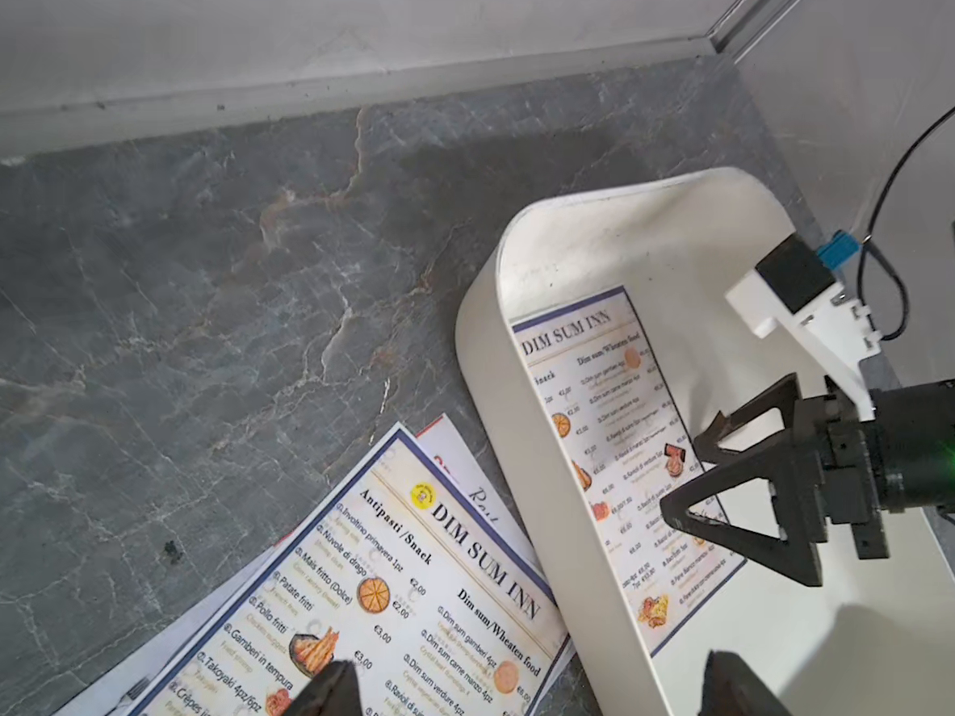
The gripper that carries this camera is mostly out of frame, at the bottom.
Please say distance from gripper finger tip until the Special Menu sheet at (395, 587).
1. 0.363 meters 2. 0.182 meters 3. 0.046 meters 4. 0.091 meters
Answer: 2
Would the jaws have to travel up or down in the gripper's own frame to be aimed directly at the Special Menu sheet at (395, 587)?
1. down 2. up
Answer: 1
